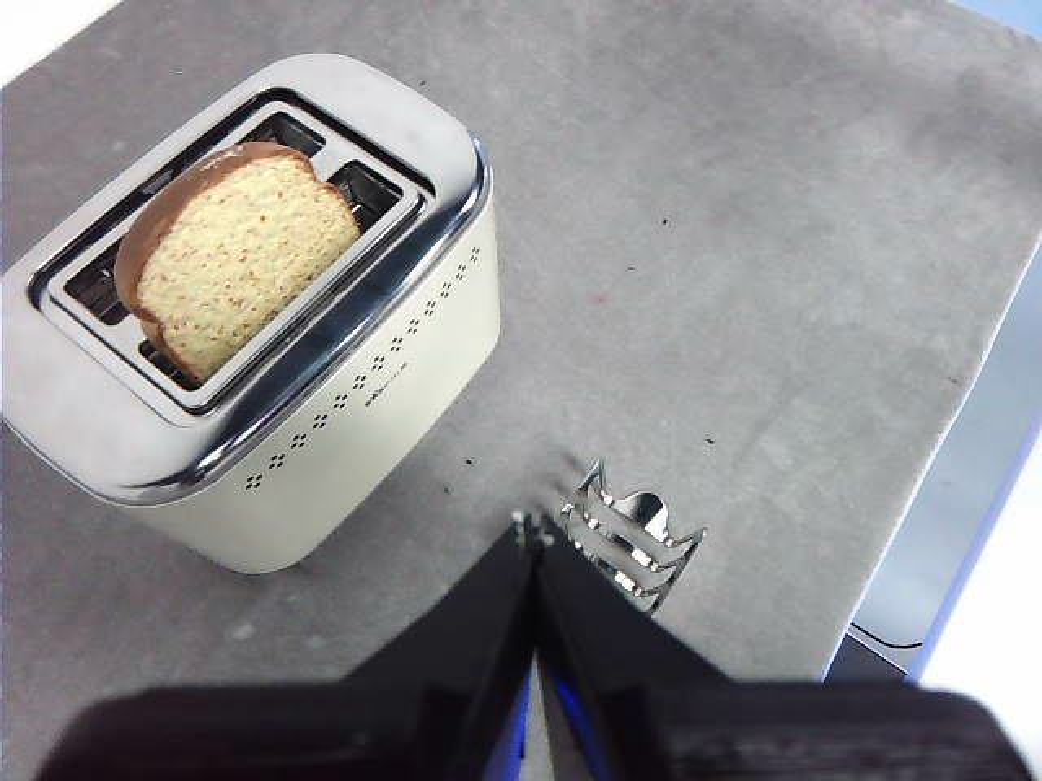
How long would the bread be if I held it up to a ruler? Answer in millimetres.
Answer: 99
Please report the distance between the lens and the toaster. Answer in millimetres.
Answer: 330
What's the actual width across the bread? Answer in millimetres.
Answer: 70
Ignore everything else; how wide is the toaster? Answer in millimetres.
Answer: 248
